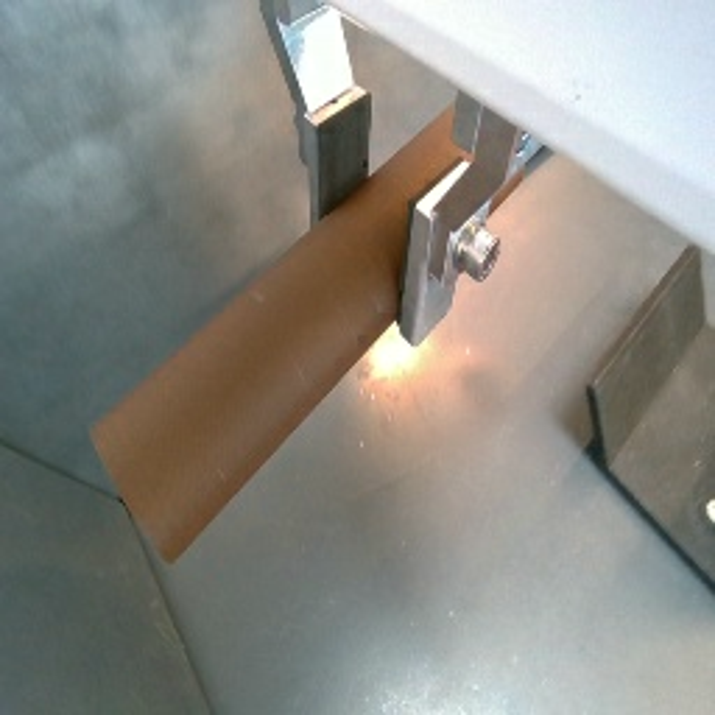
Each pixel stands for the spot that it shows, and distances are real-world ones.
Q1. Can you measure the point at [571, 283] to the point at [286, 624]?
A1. 24.4 cm.

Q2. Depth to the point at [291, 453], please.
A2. 23.7 cm.

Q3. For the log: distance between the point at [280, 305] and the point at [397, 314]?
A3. 4.1 cm.

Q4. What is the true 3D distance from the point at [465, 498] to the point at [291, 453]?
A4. 9.4 cm.

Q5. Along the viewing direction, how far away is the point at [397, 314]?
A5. 14.8 cm.

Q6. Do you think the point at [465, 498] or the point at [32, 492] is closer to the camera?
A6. The point at [32, 492].

